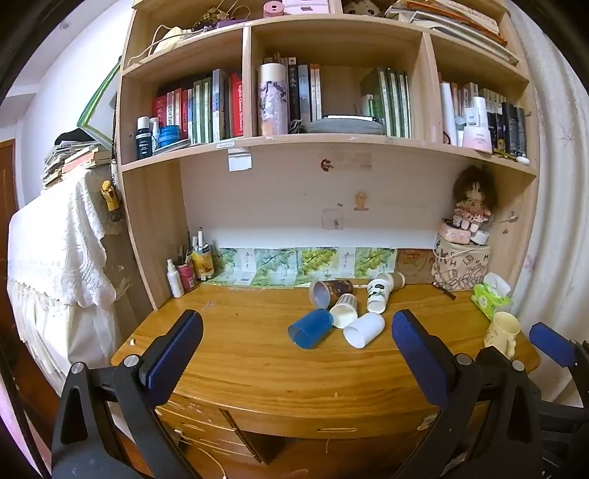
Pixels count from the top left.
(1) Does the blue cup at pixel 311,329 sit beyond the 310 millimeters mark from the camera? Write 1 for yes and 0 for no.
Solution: 1
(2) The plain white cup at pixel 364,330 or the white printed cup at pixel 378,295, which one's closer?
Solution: The plain white cup is in front.
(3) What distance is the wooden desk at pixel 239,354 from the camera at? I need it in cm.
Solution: About 46.4 centimeters.
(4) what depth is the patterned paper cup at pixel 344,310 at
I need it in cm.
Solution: 52.8 centimeters, roughly.
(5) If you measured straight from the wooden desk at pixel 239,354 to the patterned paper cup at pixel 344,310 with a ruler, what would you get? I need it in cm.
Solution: 27.0 centimeters
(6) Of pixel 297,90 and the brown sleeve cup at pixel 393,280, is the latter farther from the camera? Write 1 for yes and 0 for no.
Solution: 1
